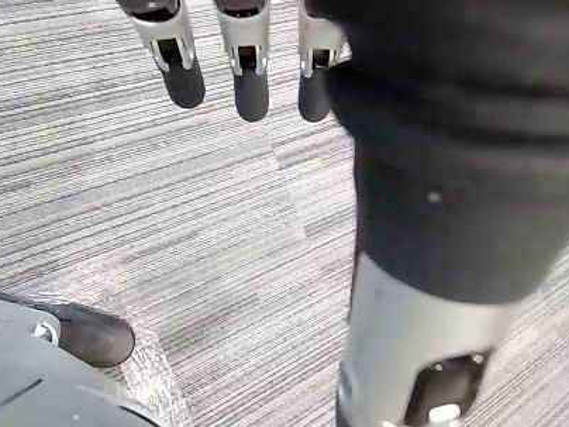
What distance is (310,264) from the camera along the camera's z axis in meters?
0.635

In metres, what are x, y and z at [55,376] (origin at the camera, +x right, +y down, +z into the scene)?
(-0.101, 0.072, 0.191)

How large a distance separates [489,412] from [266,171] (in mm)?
566

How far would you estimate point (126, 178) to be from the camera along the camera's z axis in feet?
1.830

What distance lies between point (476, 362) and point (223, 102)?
584 mm

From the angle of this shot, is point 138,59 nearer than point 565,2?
No

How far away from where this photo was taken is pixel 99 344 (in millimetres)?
474

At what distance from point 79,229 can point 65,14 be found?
27.0 cm

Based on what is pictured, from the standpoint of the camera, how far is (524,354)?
753 millimetres

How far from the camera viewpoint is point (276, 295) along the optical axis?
2.023 feet

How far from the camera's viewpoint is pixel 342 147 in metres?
0.658

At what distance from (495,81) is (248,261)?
0.571m

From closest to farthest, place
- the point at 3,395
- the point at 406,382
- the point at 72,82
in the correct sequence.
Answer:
1. the point at 406,382
2. the point at 3,395
3. the point at 72,82

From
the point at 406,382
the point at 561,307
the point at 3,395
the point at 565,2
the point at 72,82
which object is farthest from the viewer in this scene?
the point at 561,307

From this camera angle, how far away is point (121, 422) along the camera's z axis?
16.4 cm

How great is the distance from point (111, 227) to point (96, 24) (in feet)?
0.858

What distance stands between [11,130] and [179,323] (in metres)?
0.313

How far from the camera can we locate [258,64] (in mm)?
168

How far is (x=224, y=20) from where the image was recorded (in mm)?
142

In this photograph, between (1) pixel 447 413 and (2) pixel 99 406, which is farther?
(2) pixel 99 406

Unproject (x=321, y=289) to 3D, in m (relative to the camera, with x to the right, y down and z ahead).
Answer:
(0.057, 0.115, 0.639)

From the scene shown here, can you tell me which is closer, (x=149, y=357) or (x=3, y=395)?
(x=3, y=395)

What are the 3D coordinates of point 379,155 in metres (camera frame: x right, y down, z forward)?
(0.011, -0.007, 0.050)
